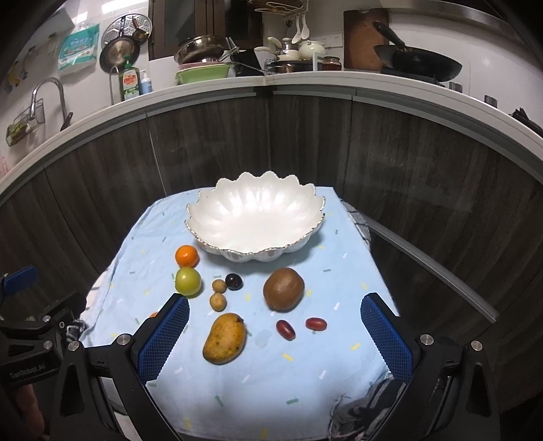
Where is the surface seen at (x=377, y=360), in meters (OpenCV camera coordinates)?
(0.137, 0.168, 0.215)

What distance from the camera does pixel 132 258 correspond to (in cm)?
38.2

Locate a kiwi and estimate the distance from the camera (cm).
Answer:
(283, 289), 27.8 cm

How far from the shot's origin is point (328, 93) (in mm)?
462

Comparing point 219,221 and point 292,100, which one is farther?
point 292,100

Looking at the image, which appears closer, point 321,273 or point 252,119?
point 321,273

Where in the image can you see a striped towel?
(367,407)

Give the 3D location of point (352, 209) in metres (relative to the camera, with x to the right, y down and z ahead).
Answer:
(0.198, -0.060, 0.502)

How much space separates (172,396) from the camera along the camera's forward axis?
0.606 feet

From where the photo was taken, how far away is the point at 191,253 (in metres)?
0.361

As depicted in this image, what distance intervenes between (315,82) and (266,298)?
0.544 m

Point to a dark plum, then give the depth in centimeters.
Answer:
[234, 281], 32.2 centimeters

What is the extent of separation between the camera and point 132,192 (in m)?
0.568

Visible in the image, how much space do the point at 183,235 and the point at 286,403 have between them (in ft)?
1.282

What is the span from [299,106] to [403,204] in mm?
427

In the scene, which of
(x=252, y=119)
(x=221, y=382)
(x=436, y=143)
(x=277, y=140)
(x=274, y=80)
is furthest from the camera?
(x=277, y=140)

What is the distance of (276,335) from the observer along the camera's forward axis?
265mm

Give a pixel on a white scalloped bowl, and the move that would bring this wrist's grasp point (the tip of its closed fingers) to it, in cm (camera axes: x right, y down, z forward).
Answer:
(255,217), offset (-4.5, -7.3, 34.7)

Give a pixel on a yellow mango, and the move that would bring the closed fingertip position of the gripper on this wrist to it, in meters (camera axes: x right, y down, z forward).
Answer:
(225, 338), offset (-0.062, 0.094, 0.103)

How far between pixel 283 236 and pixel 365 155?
0.976 ft

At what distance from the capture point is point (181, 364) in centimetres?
22.4

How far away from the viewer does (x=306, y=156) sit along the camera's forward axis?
0.654 metres
